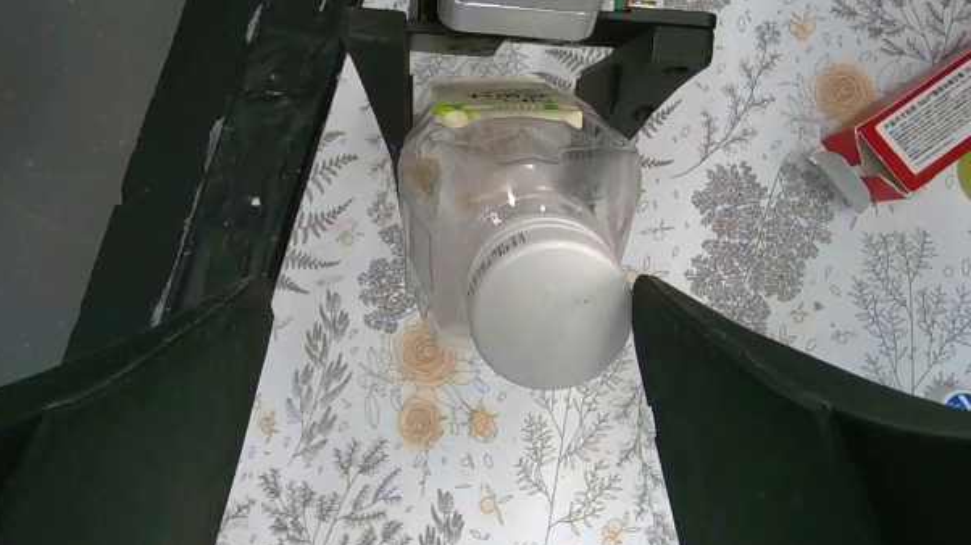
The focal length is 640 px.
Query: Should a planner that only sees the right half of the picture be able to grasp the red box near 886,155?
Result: yes
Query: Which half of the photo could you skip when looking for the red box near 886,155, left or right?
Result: left
